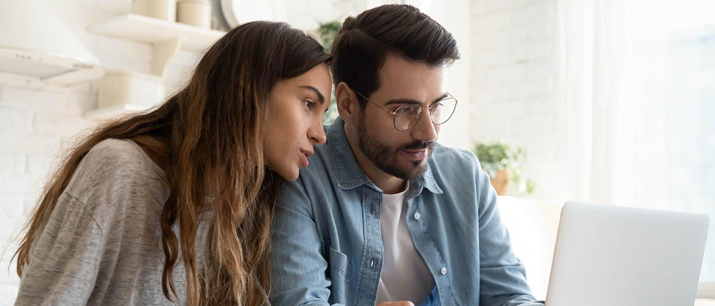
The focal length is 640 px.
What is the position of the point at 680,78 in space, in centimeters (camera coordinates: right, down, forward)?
(138, -32, 272)

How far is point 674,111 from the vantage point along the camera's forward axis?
272 cm

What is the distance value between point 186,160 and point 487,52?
2.71 meters

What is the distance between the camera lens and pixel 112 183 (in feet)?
3.09

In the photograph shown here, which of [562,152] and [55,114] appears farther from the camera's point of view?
[562,152]

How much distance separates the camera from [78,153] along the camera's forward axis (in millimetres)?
1070

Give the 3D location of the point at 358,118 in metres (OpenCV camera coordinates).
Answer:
(0.00, -0.08, 1.50)

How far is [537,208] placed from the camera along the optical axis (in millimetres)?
2176

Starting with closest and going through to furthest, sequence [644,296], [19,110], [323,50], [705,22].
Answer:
[644,296]
[323,50]
[19,110]
[705,22]

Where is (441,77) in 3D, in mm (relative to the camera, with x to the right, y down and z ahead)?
(192, -173, 1450)

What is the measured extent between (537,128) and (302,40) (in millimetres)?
2221

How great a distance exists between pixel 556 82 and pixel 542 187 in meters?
0.53

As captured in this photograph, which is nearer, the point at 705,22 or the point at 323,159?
the point at 323,159

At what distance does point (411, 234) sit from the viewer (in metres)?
1.44

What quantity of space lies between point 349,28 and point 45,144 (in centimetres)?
132

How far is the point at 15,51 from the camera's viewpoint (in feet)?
6.19

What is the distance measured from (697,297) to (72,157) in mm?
2376

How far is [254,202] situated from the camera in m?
1.26

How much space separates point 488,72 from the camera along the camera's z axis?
11.4ft

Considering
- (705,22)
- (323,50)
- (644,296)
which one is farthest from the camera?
(705,22)

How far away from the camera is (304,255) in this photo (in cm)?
123

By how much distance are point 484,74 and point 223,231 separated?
263cm
